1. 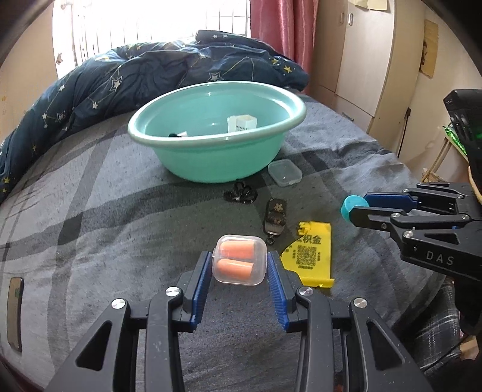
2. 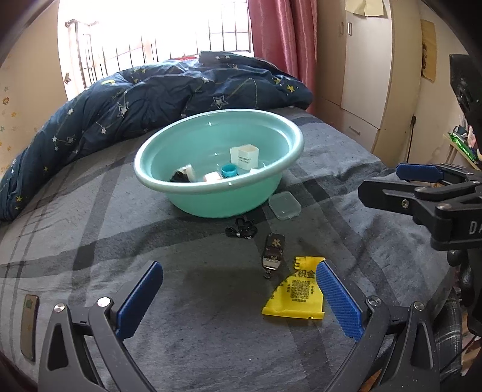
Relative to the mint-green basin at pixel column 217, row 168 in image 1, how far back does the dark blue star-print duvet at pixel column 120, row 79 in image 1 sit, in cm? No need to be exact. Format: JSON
{"result_cm": 17}
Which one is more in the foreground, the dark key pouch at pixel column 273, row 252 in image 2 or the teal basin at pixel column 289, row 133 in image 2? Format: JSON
{"result": "dark key pouch"}
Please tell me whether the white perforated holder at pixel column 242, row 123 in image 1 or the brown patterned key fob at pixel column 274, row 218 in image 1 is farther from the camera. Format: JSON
{"result": "white perforated holder"}
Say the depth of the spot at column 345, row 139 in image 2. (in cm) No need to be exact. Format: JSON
{"result_cm": 41}
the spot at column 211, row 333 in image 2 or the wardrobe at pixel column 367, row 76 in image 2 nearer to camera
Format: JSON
{"result": "spot at column 211, row 333 in image 2"}
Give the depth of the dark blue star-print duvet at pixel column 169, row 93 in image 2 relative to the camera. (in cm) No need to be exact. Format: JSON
{"result_cm": 52}
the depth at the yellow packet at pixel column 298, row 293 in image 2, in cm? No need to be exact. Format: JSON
{"result_cm": 18}
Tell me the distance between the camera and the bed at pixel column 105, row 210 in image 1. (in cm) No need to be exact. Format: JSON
{"result_cm": 23}
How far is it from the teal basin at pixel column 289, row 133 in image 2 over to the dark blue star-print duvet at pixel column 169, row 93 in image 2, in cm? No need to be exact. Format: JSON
{"result_cm": 48}
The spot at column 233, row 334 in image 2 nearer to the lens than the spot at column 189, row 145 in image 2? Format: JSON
{"result": true}
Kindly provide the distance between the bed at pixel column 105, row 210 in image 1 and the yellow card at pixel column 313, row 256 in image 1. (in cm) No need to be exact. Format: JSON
{"result_cm": 28}
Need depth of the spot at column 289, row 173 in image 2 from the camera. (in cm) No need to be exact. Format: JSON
{"result_cm": 34}
